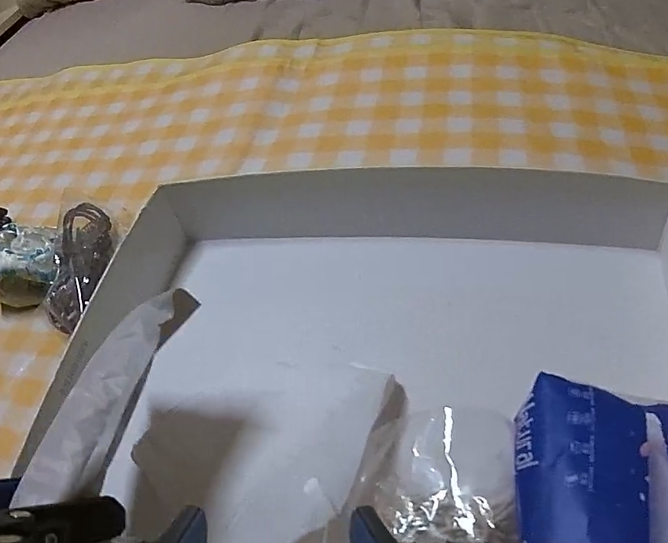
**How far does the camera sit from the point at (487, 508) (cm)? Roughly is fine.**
approx. 19 cm

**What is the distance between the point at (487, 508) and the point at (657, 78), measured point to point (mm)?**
approx. 418 mm

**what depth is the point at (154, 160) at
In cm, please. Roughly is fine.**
approx. 48 cm

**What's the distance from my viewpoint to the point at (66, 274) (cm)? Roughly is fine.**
approx. 35 cm

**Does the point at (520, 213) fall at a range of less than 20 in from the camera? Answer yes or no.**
yes

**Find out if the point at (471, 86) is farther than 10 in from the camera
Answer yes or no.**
yes

